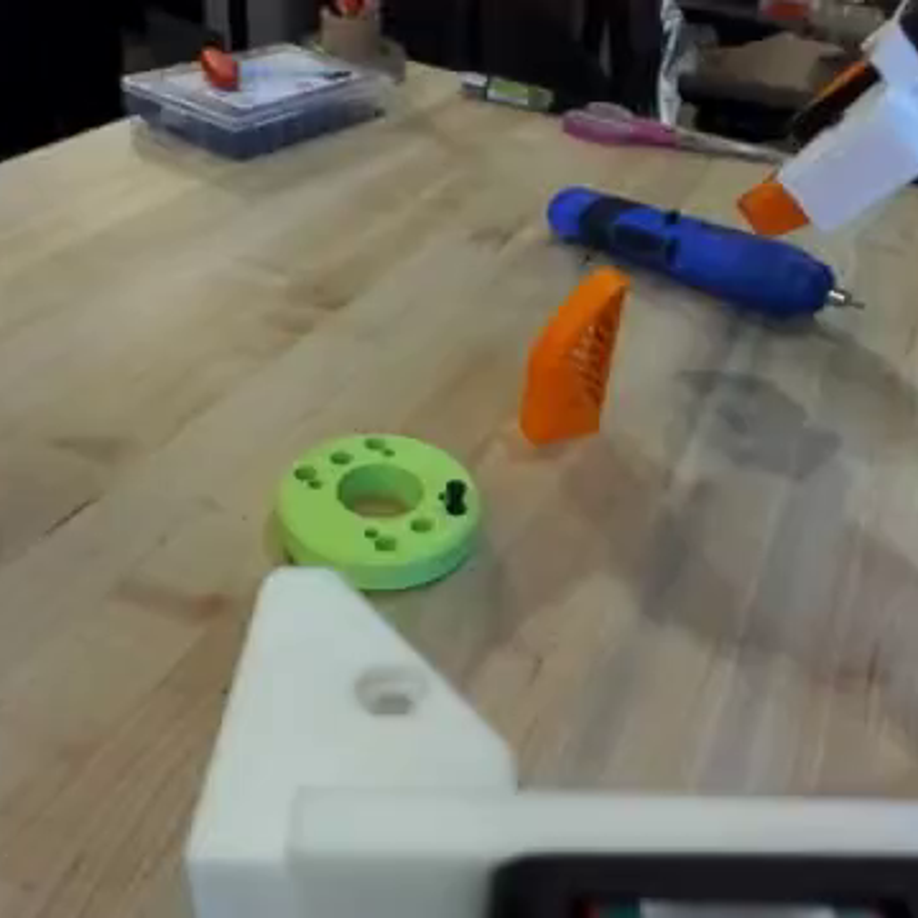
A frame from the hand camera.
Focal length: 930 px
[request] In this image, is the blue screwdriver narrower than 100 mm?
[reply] yes
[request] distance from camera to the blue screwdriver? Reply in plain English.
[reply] It's roughly 612 mm from the lens.
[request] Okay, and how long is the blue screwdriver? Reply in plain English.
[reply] Estimated 228 mm.
